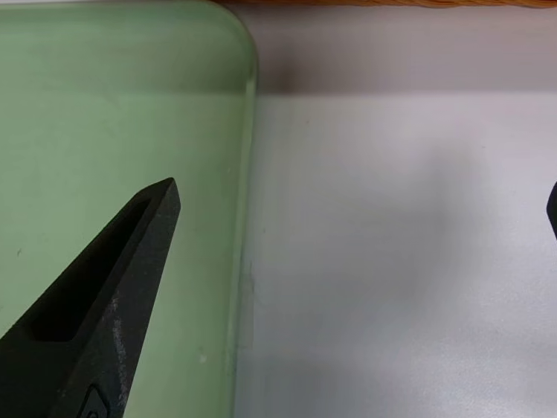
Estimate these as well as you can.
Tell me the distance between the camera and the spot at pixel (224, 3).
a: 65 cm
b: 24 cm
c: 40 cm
b: 24 cm
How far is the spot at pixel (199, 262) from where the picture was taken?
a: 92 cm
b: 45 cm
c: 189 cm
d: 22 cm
d: 22 cm
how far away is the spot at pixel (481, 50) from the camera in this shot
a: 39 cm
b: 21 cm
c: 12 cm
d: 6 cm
b: 21 cm
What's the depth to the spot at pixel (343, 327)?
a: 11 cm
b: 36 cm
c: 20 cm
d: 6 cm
c: 20 cm
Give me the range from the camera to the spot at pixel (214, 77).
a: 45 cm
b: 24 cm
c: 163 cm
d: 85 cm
b: 24 cm
